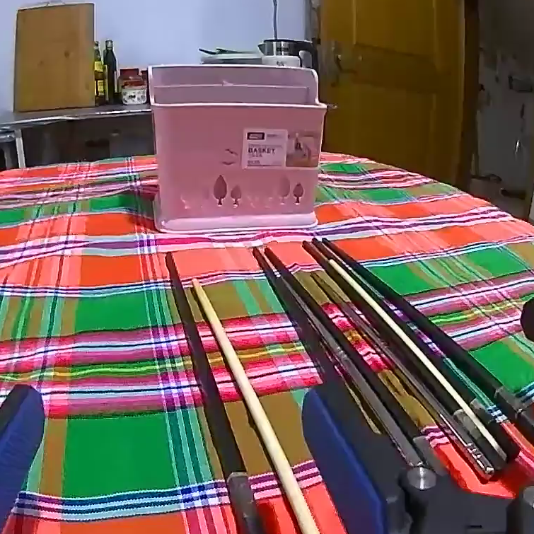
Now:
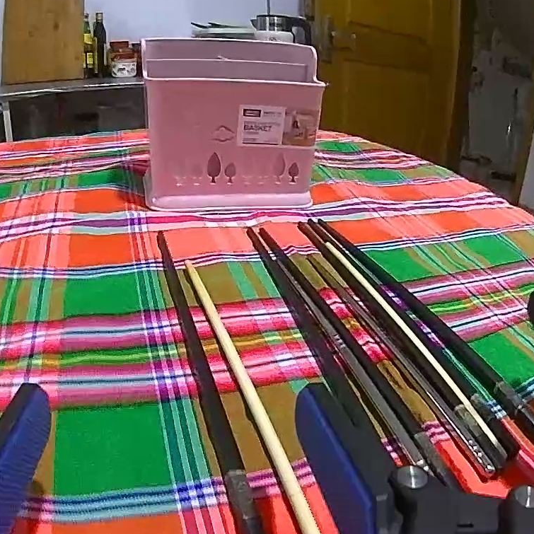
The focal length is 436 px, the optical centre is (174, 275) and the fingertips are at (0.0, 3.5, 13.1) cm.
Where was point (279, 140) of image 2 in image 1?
[283, 162]
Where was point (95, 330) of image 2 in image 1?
[105, 345]
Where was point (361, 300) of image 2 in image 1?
[363, 314]
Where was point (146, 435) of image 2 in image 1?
[152, 441]
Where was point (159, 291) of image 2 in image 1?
[167, 308]
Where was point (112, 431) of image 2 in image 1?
[118, 437]
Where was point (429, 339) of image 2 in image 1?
[429, 348]
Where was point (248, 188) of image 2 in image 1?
[254, 210]
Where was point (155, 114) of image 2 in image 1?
[163, 140]
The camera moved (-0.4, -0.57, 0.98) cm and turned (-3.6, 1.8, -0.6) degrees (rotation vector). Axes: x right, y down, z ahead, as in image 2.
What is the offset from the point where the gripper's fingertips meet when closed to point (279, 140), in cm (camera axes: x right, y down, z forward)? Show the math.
In image 1: (283, 162)
Lens distortion: small
With the camera's turn undone = (283, 162) rotated by (3.6, -1.8, 0.6) degrees = (272, 134)
Shift in x = 272 - 279 = -7 px, too small to triangulate
Depth ~ 33.7 cm
Right of the camera ~ 8.6 cm
Down from the camera ~ -11.1 cm
Offset = (right, down, depth) - fingertips = (8.6, -11.1, 33.7) - (0.0, 3.5, 13.1) = (8.6, -14.6, 20.6) cm
Between the fingers? no
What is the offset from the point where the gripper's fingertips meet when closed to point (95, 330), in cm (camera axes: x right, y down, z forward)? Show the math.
In image 1: (105, 345)
Lens distortion: small
With the camera's turn undone = (105, 345) rotated by (3.6, -1.8, 0.6) degrees = (91, 317)
Shift in y = 317 - 330 = -13 px
Pixels from centre = 317 - 275 = 42 px
Depth = (focal length * move down - pixels from centre * move ahead) / shift = (436 * (-0.57) - 42 * 0.98) / (-13) = (-248.52 - 41.16) / (-13) = -289.68 / (-13) = 22.3 cm
Right of the camera = (x - centre x) * depth / focal length = (95 - 174) * 22.3 / 436 = -4.0 cm
Down from the camera = (y - centre y) * depth / focal length = (330 - 275) * 22.3 / 436 = 2.8 cm
Offset = (right, down, depth) - fingertips = (-4.0, 2.8, 22.3) - (0.0, 3.5, 13.1) = (-4.0, -0.7, 9.2) cm
Between the fingers? no
